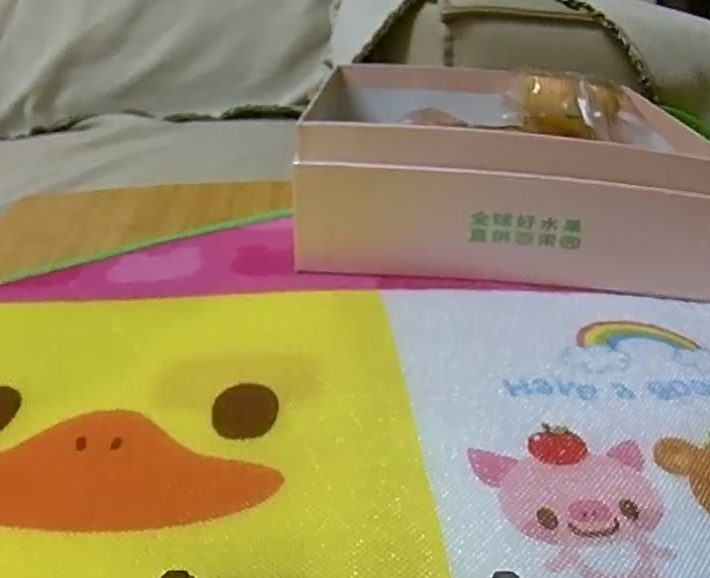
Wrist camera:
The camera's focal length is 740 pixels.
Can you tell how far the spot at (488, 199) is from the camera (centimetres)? Depth: 27.7cm.
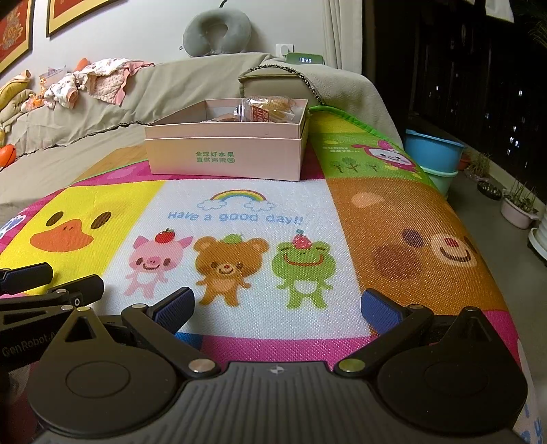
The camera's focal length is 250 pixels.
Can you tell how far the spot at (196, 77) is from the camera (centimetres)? Depth: 82.0cm.
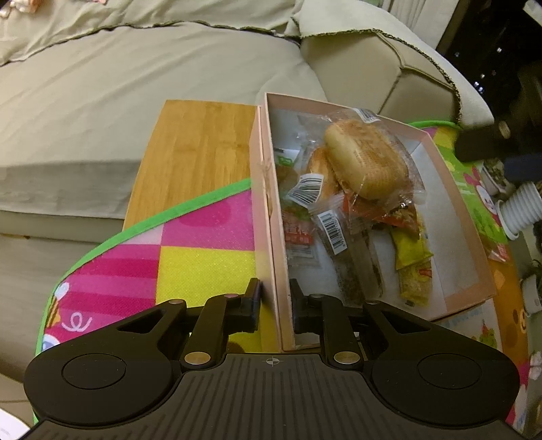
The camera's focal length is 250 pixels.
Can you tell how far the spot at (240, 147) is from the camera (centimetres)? Depth: 21.5cm.
